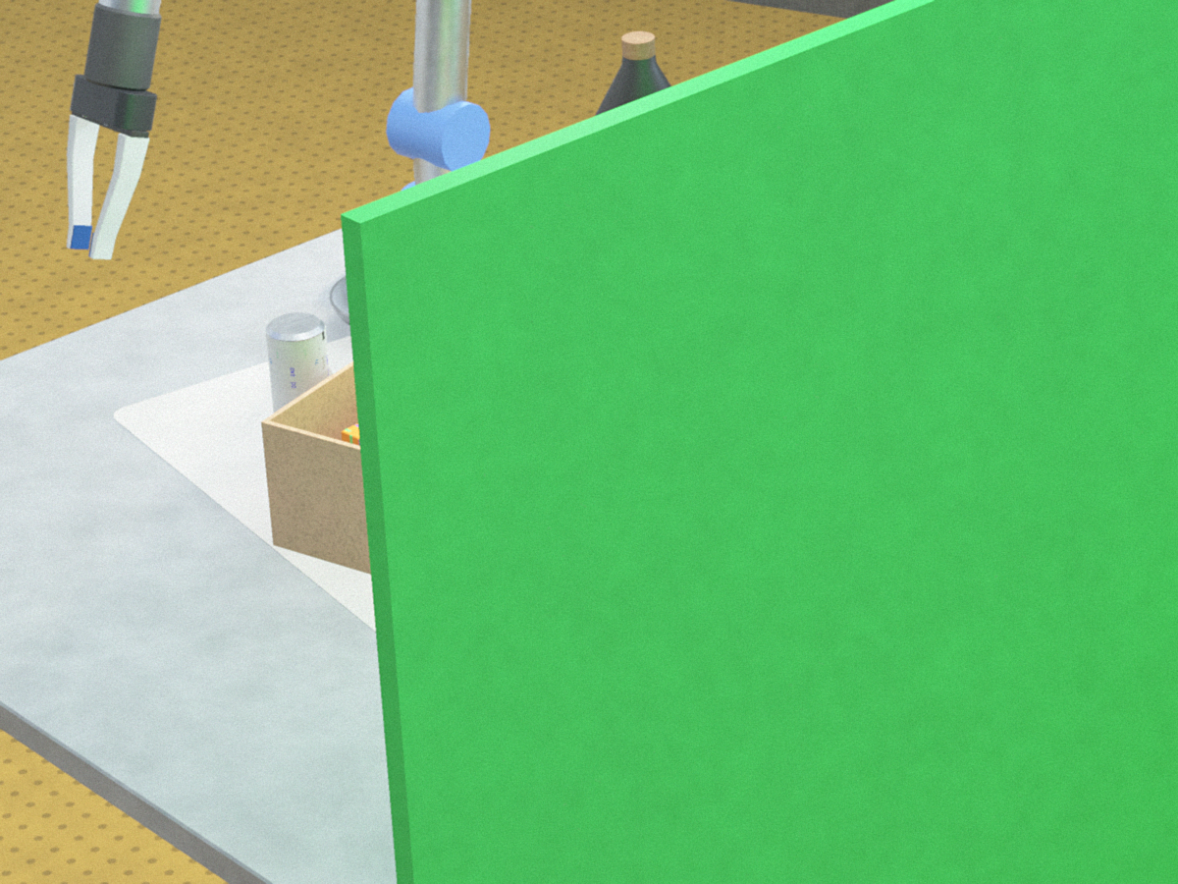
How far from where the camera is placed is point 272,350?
3.162m

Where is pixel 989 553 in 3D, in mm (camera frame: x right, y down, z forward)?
(310, 86, 2779)

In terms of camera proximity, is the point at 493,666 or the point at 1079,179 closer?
the point at 493,666

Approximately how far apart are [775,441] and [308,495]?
1.983 ft

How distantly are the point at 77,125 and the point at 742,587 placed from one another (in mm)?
998

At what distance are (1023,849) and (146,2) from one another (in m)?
1.094

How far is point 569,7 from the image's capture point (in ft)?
20.719

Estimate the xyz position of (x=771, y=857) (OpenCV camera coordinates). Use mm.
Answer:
(138, 315, 2718)

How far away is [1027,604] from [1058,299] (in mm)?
259

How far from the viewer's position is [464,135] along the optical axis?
3.603 m

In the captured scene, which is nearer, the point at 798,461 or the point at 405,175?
the point at 798,461

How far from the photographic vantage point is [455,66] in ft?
11.753

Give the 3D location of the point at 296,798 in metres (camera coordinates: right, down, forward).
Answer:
(-0.223, 0.272, 2.739)

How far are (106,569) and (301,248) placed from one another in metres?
0.659

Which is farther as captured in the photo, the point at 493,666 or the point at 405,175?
the point at 405,175

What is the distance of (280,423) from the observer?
3.050m

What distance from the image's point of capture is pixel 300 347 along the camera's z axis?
3.151 metres

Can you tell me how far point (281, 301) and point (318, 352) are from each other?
14.82 inches

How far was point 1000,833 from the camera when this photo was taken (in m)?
2.913

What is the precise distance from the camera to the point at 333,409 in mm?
3111

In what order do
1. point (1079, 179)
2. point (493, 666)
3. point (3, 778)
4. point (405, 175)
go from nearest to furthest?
point (493, 666) < point (1079, 179) < point (3, 778) < point (405, 175)

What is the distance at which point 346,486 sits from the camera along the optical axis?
3.009 metres

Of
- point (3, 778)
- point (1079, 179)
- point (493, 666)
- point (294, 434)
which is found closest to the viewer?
point (493, 666)
